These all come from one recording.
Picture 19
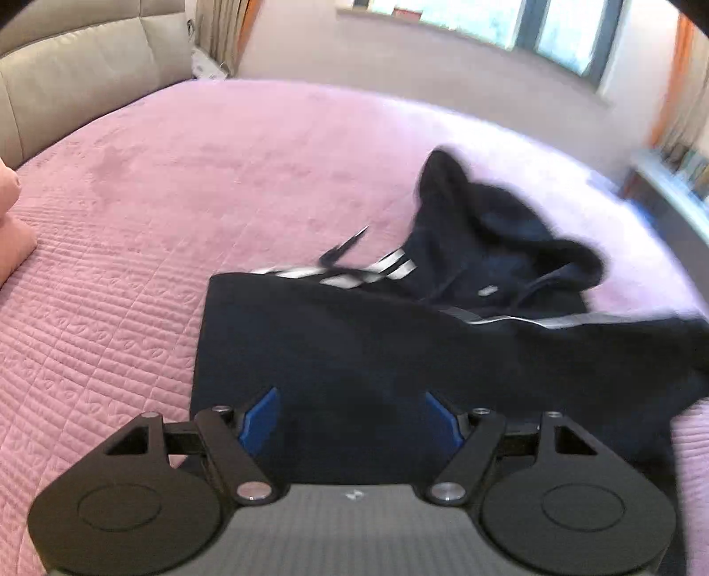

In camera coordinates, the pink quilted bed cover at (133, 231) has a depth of 0.28 metres.
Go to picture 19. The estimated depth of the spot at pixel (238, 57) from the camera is 1.35 metres.
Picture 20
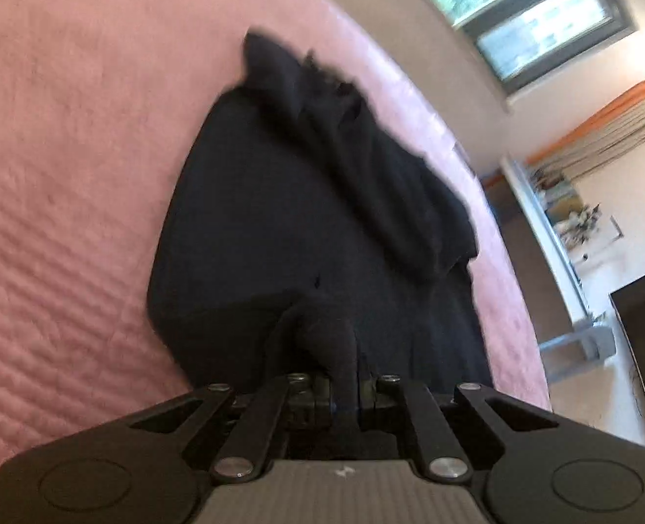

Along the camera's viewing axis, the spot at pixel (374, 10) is 1.68 metres out.
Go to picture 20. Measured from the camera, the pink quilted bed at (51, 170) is 0.14 metres away.
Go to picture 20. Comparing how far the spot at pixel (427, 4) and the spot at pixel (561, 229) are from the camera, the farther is the spot at pixel (561, 229).
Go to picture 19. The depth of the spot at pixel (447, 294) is 0.27 metres.
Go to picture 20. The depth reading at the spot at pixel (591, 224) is 1.97 metres.
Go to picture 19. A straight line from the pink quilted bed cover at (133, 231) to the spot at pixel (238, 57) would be 1.76 metres long.
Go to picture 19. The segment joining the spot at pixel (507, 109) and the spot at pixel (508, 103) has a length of 0.04 metres.
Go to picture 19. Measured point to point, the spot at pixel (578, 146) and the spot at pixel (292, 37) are 1.72 metres apart.
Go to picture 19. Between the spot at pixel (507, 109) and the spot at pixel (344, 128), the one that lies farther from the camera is the spot at pixel (507, 109).
